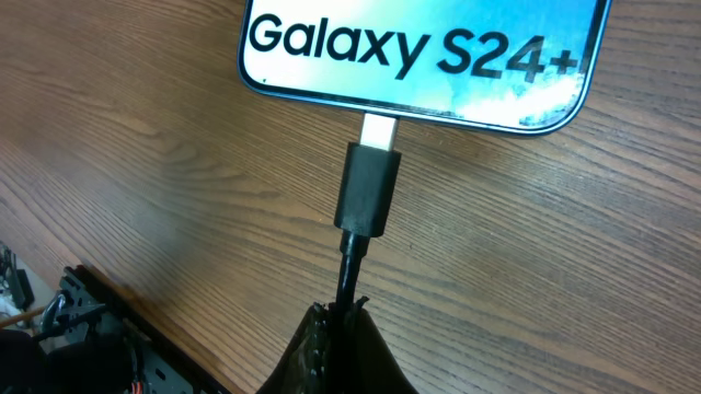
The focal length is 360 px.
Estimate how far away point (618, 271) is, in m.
0.233
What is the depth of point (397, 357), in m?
0.290
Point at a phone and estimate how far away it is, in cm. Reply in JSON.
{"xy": [478, 65], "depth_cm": 7.1}
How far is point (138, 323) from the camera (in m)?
0.391
